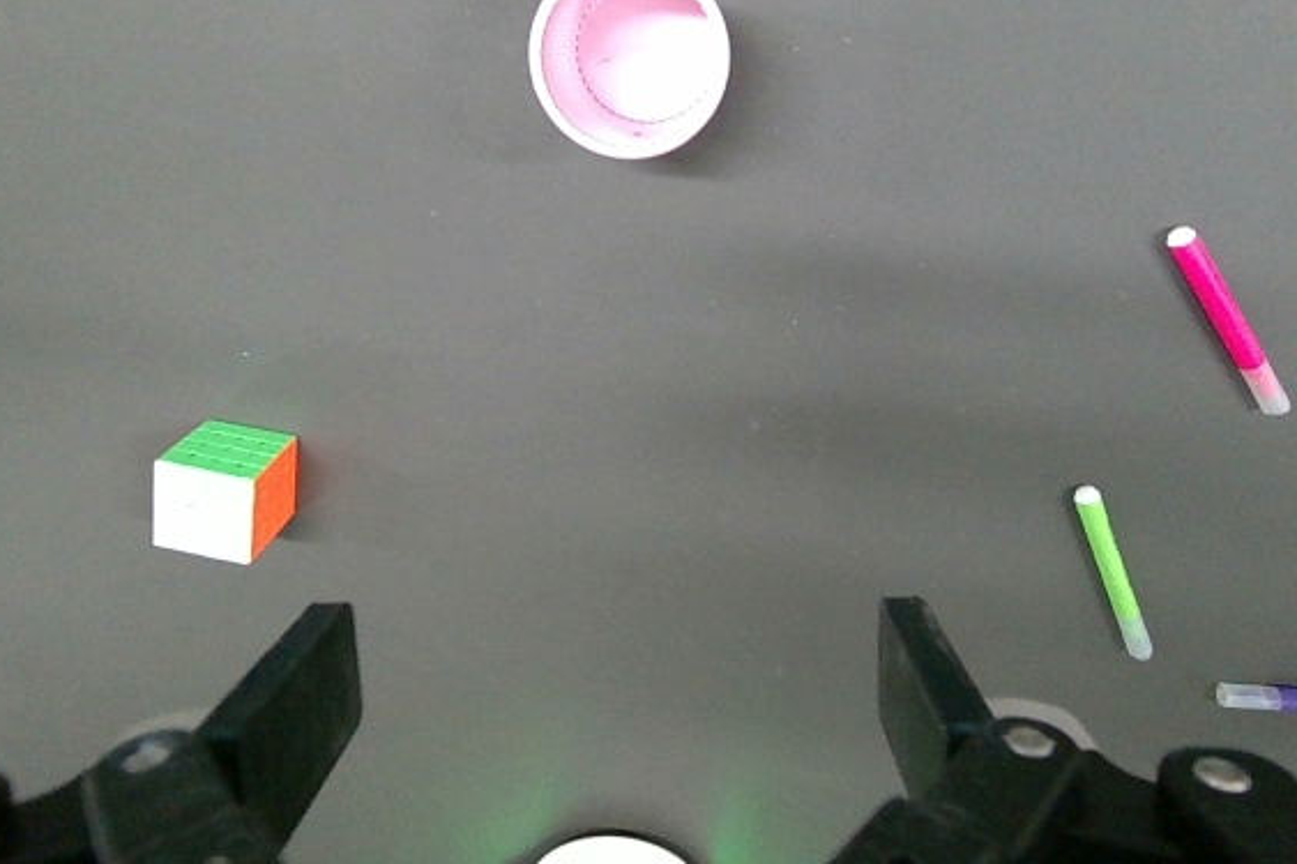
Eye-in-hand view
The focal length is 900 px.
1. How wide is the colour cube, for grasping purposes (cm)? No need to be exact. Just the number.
9
